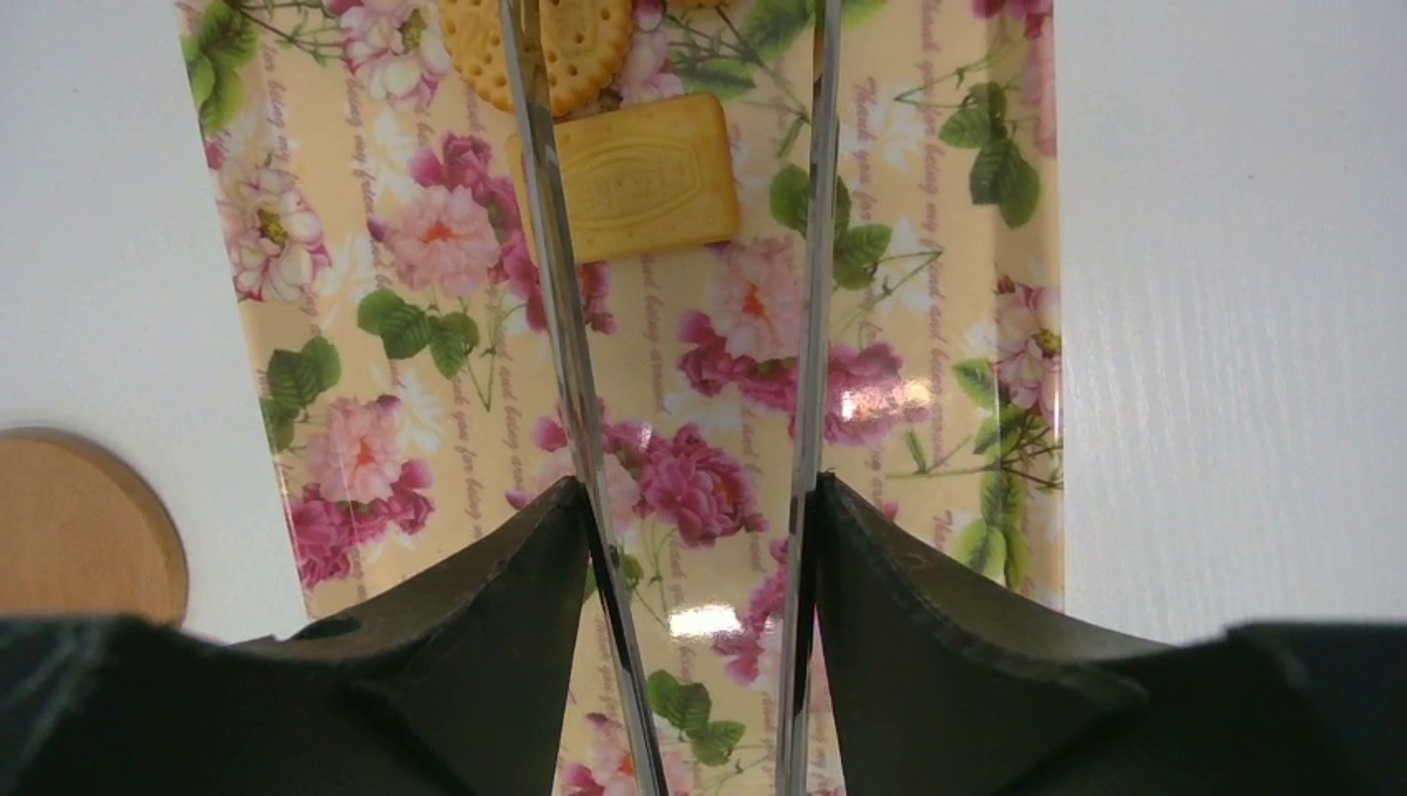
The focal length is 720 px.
Query: If you had to point to where the floral tray located at (389,294) isn't, would you point left or right of centre?
Result: right
Query: Which way should the gripper drift, right or left, to bump into the floral tray located at (389,294)?
Result: left
